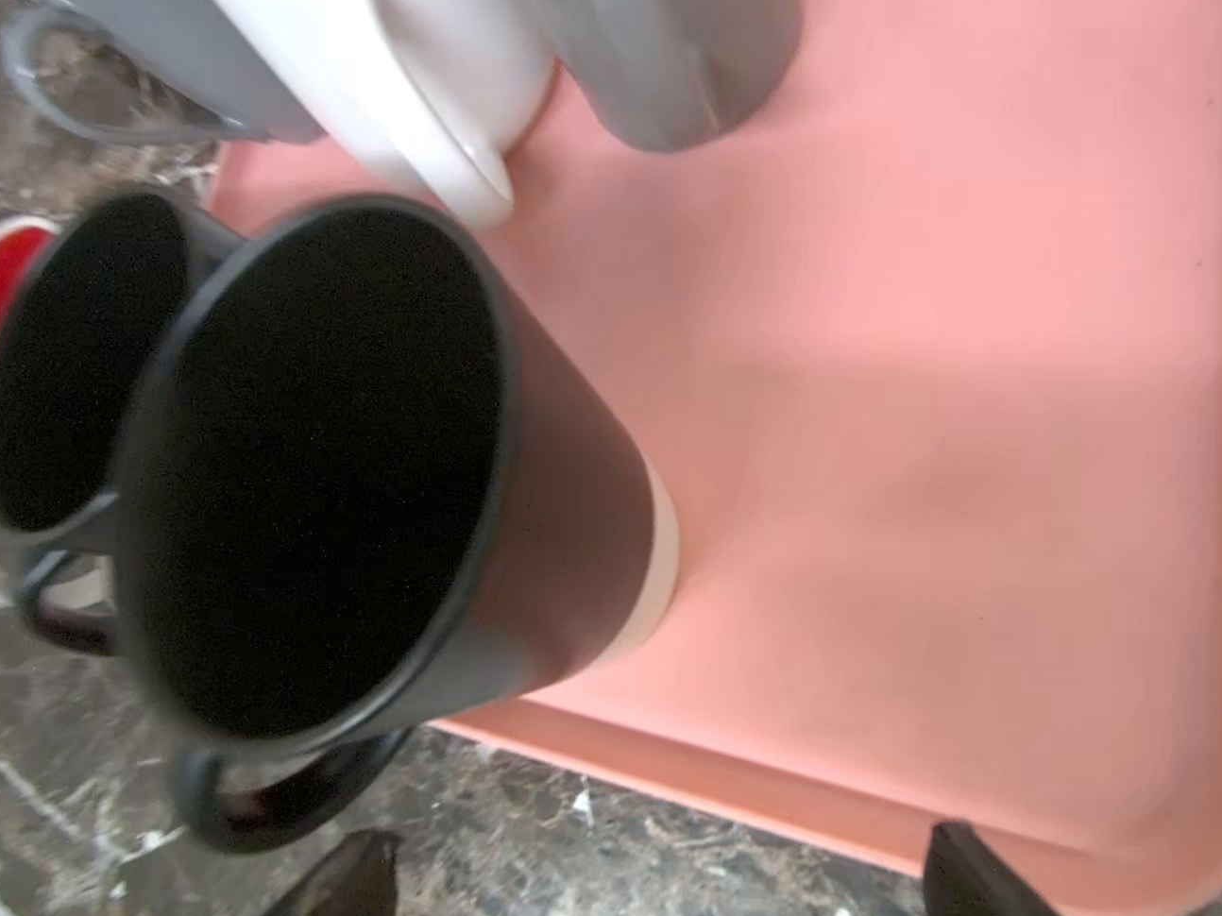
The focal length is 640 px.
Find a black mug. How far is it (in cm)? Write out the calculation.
Position in the image: (107, 289)
Edge pixels: (19, 597), (148, 190)
Span in the image = √((148 − 19)² + (597 − 190)²) = 427 px
True span ≈ 10.3 cm
Distance = focal length × true span / span in the image = 640 × 10.3 / 427 = 15.4 cm
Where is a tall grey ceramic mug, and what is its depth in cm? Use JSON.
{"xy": [668, 18], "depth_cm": 13.0}
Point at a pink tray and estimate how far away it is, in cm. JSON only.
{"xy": [919, 317], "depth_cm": 17.3}
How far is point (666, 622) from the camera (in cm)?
18.1
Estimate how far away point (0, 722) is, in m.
0.285
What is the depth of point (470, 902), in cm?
18.8
